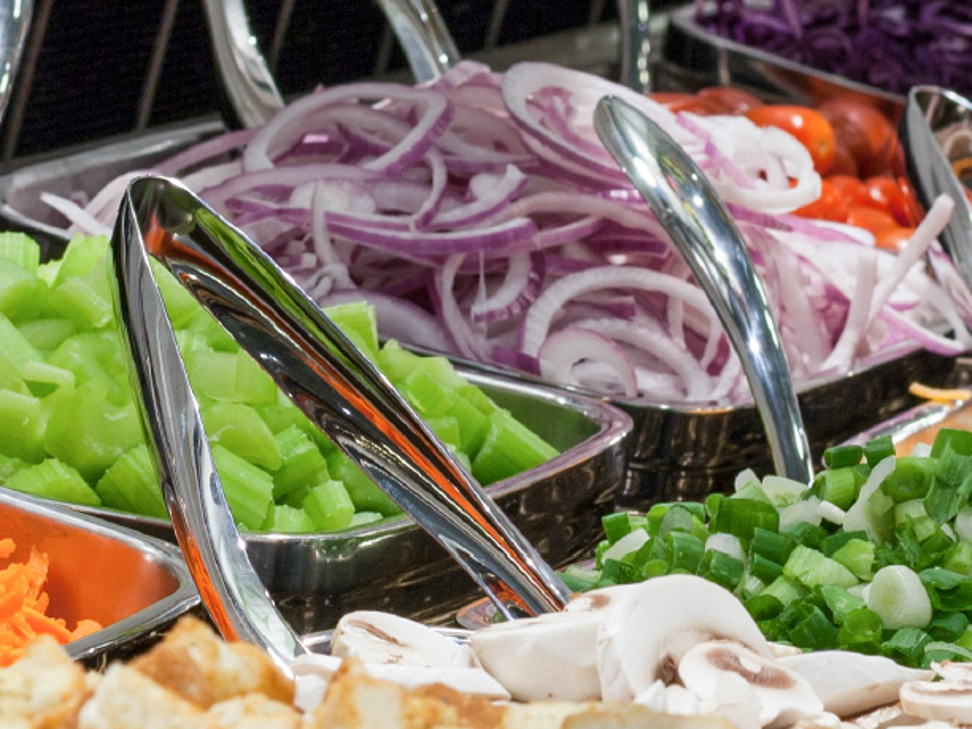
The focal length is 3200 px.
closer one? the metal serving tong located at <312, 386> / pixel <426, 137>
metal serving tong located at <312, 386>
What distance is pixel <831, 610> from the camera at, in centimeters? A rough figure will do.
76
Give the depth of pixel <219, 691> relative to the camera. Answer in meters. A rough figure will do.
0.57
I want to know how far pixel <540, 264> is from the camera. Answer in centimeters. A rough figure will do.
102
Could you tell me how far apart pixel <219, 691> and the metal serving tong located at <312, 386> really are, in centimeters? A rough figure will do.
18
